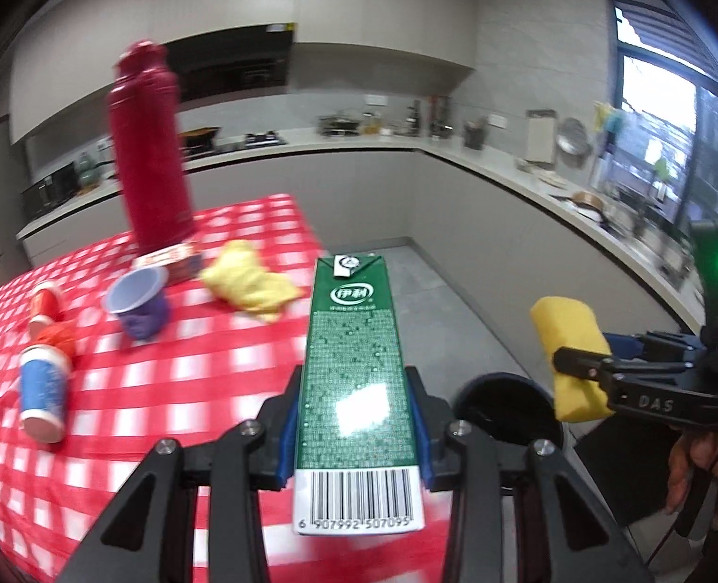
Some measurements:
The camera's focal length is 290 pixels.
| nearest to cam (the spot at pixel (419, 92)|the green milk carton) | green milk carton |
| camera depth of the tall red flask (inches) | 12 |
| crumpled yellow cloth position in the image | (250, 282) |
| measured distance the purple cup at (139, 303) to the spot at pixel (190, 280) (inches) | 5 |
